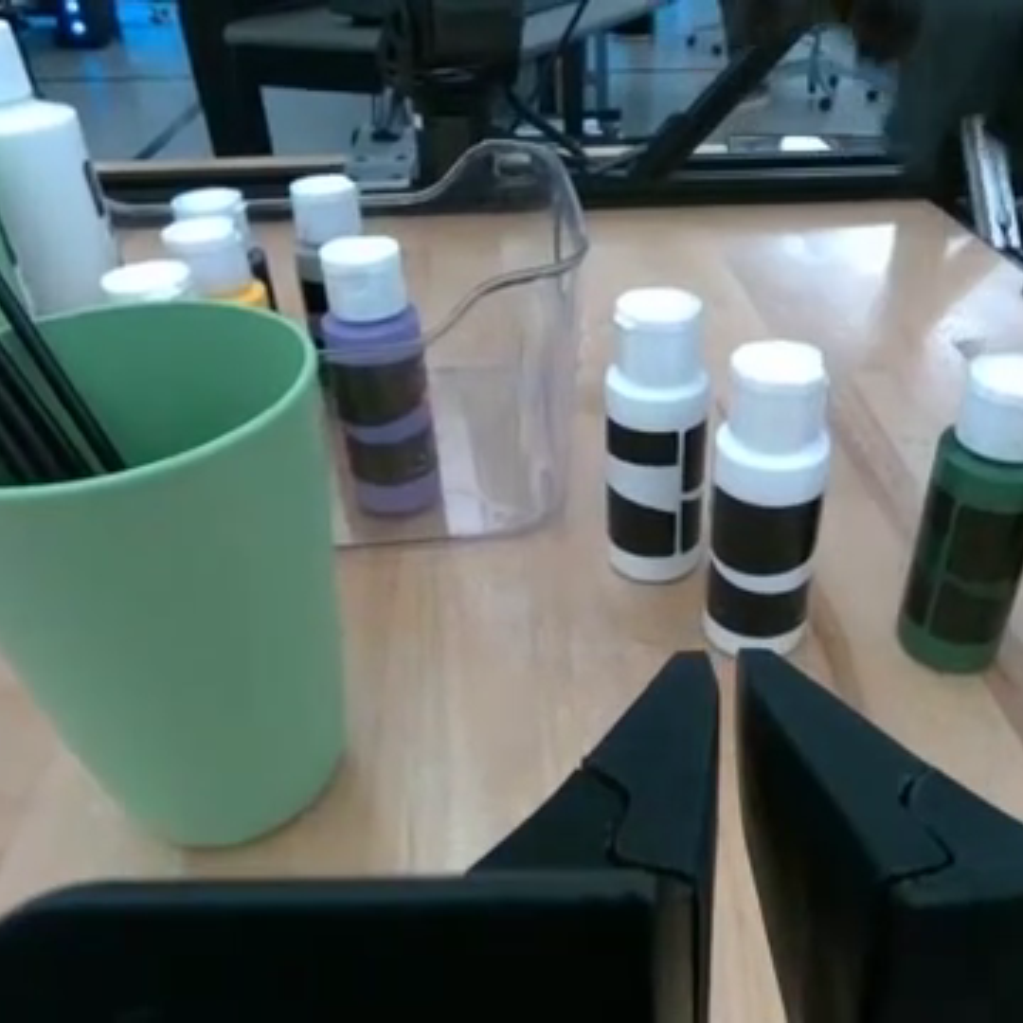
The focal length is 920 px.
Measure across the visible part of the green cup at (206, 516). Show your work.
Actual size ≈ 8.3 cm
Opposite edges: (11, 662), (326, 427)
Apparent size = √((326 − 11)² + (662 − 427)²) = 393 px
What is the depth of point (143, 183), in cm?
67.0
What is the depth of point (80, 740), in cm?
21.5
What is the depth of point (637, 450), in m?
0.300
